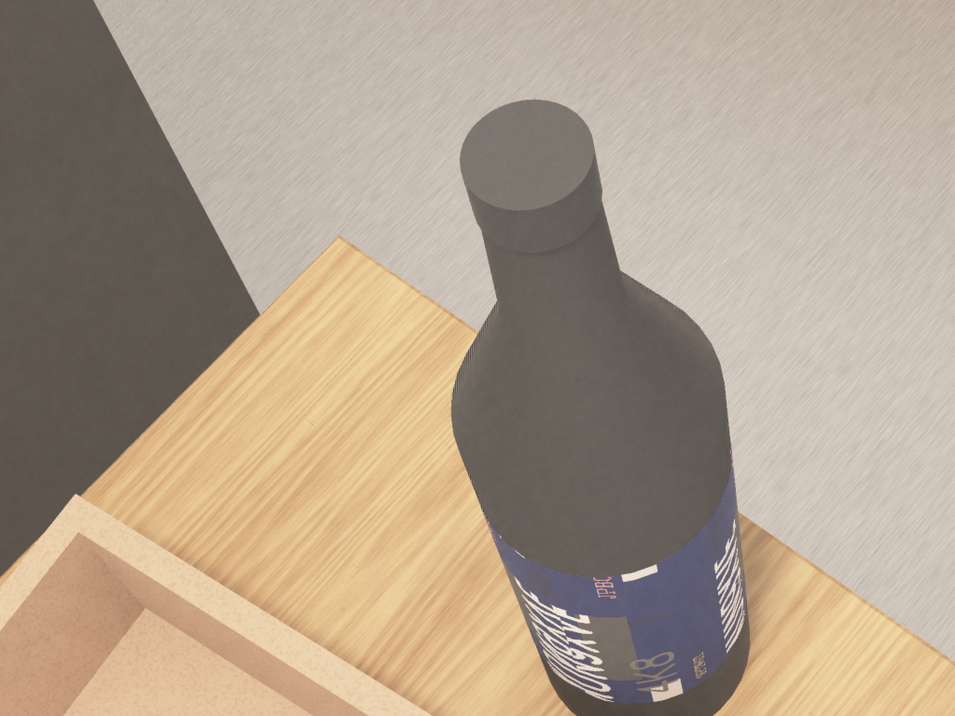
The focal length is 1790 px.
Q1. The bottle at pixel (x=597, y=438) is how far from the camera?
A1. 458 mm

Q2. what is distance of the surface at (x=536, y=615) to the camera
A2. 561 mm

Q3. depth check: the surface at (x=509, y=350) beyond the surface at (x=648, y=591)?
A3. No

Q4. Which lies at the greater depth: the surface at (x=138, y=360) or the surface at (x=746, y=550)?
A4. The surface at (x=138, y=360)

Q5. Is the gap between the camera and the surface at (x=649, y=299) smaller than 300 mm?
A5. No

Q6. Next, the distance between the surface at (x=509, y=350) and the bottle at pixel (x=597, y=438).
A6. 33 mm

